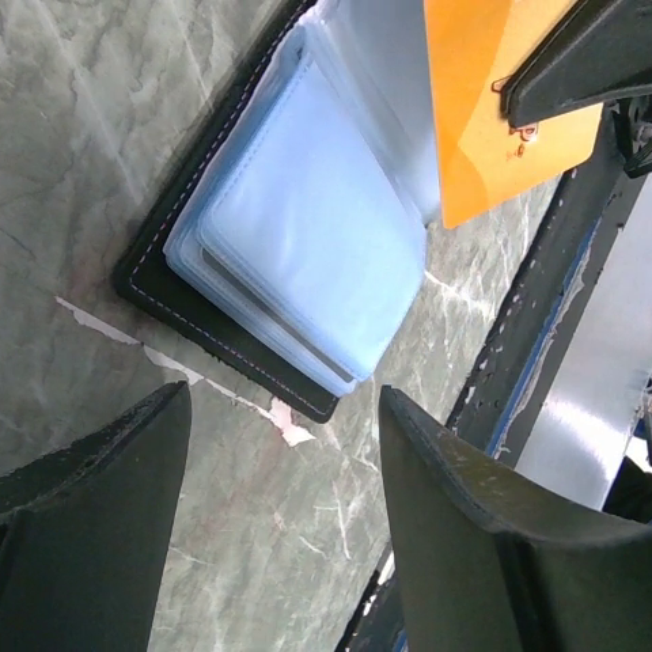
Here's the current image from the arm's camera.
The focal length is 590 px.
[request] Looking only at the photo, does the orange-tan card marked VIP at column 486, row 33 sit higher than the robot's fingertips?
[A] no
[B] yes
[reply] B
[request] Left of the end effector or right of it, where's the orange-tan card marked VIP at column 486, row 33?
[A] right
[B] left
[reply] A
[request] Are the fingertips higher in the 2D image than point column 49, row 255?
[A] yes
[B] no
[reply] B
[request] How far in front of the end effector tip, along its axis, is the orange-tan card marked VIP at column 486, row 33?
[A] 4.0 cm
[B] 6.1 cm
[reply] B
